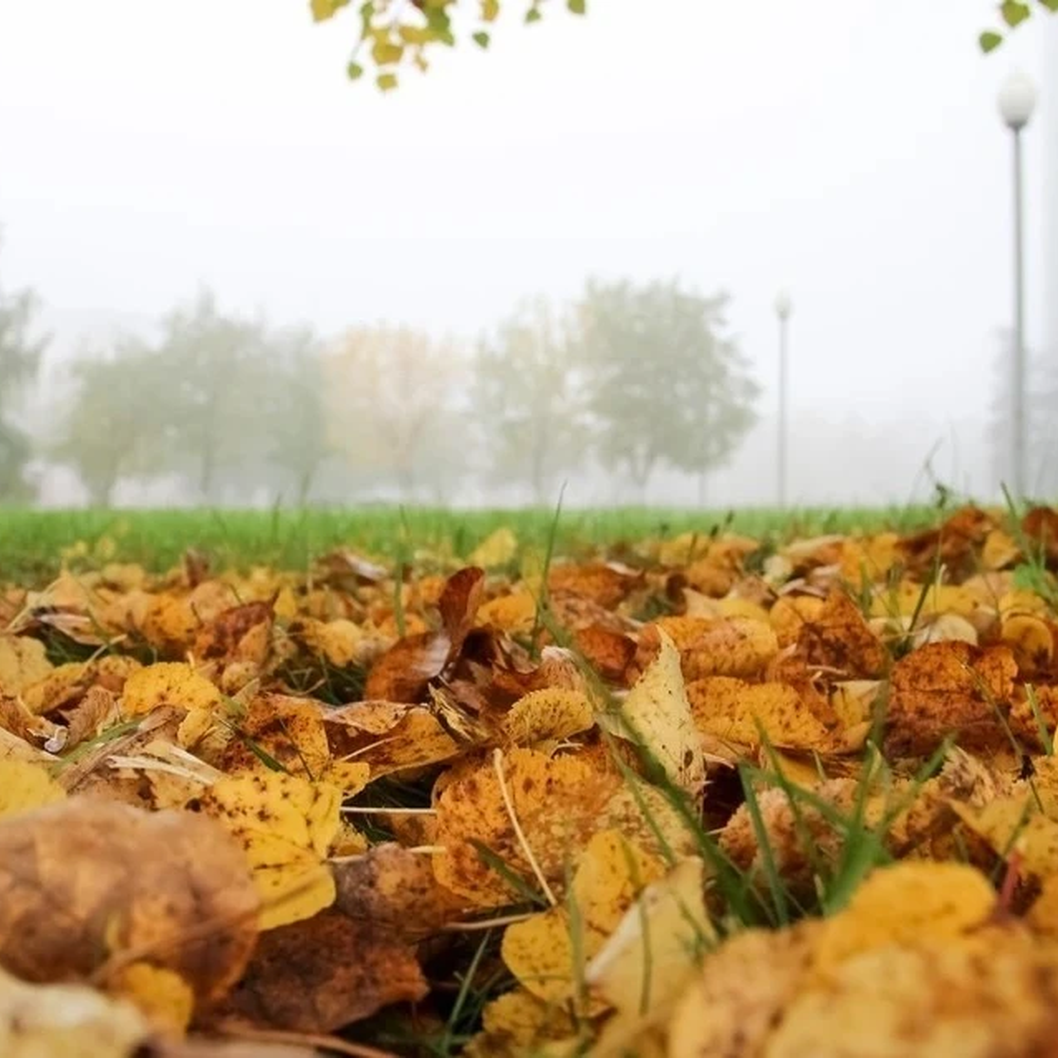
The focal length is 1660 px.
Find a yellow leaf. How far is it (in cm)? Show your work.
Position in the image: (906, 909)
Endpoints: (817, 942), (990, 884)
Size in the image = sqrt((990 - 817)**2 + (942 - 884)**2) = 182 px
Real size ~ 3.4 cm
Depth = focal length * real size / size in the image = 1660 * 3.4 / 182 = 31.0 cm
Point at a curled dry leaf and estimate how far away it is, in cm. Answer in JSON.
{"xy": [108, 893], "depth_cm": 31.5}
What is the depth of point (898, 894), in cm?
31.2
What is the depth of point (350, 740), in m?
0.33
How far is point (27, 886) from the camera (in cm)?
31.5
